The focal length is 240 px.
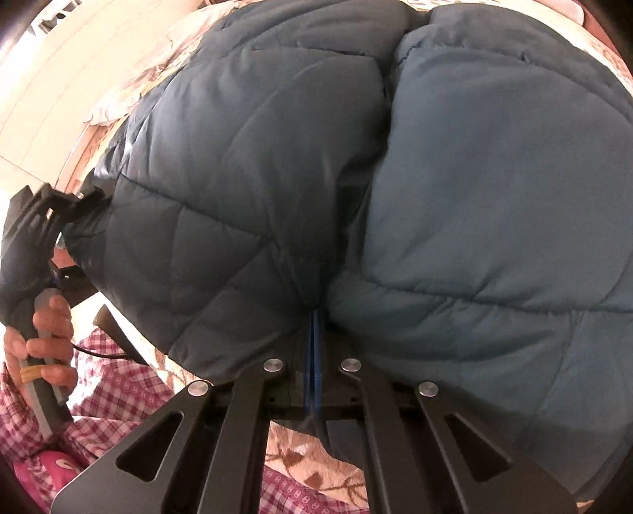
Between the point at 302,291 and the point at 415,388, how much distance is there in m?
0.059

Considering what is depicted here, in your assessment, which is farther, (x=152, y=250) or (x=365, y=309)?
(x=152, y=250)

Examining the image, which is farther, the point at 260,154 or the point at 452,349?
the point at 260,154

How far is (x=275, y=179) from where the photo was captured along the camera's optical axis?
0.100 m

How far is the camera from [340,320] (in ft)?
0.324

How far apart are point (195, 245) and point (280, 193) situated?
1.74 inches

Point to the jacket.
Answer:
(435, 177)

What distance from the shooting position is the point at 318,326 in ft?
0.310

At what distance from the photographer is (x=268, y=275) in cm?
9.8

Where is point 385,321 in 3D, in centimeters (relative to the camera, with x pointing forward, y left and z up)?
(8.6, -2.7, -2.3)

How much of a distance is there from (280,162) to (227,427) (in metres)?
0.098

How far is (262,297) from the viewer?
98 millimetres

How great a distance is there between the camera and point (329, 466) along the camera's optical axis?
0.343ft

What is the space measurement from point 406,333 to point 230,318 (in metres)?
0.070

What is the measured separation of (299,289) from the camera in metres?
0.101

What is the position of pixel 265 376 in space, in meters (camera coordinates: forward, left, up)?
(0.066, 0.014, -0.035)

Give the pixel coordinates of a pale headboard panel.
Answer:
[48,87]

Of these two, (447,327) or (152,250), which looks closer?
(447,327)

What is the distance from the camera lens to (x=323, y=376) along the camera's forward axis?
0.069 metres
